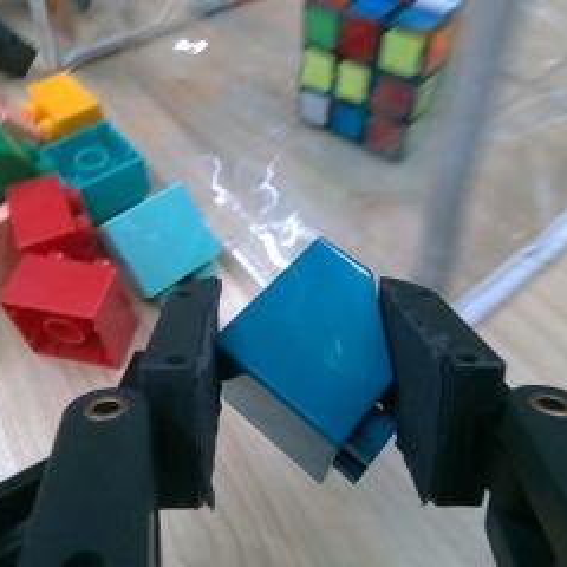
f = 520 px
the red block at <64, 296> real width: 1.6 inches
